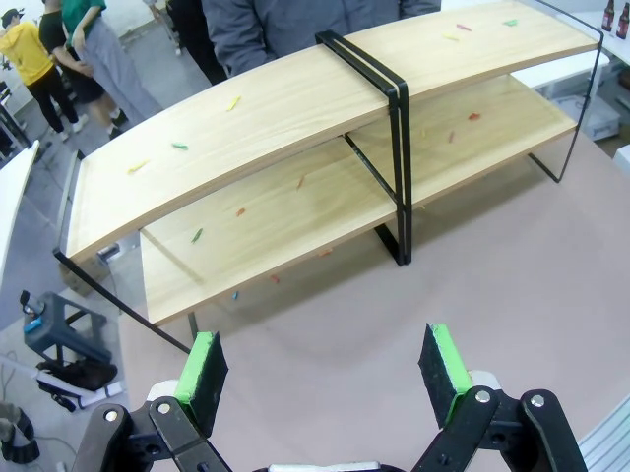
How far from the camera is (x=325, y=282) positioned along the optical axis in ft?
2.099

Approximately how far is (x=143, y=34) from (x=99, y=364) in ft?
16.099

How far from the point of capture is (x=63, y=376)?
1385mm

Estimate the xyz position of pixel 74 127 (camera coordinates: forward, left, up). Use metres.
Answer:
(3.125, 2.618, 1.242)

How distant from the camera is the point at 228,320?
2.093 ft

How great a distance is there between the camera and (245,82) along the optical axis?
44.0 cm

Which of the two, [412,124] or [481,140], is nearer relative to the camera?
[481,140]

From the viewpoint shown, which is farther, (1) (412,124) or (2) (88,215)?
(1) (412,124)

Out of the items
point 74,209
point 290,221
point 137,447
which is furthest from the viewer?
point 290,221

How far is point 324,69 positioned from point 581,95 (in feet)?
5.883

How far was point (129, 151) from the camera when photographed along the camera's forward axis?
1.370 feet

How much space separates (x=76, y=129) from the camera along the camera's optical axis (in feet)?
10.110

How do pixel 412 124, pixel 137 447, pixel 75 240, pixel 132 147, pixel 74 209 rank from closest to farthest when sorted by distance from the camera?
pixel 137 447 < pixel 75 240 < pixel 74 209 < pixel 132 147 < pixel 412 124

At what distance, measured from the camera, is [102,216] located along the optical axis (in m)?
0.359

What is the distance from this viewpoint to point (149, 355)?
62.9 centimetres

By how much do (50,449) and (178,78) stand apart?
10.459 ft

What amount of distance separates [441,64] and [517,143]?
23.4cm

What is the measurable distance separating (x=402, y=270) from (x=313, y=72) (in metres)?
0.369

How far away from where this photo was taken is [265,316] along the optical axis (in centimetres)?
62.7

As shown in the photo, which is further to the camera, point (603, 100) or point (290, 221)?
point (603, 100)

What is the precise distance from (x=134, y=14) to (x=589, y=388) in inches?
213.81

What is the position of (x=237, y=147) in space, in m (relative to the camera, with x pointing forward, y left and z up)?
(0.365, 0.082, 0.099)

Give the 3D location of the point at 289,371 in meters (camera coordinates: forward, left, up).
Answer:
(0.563, 0.042, -0.214)
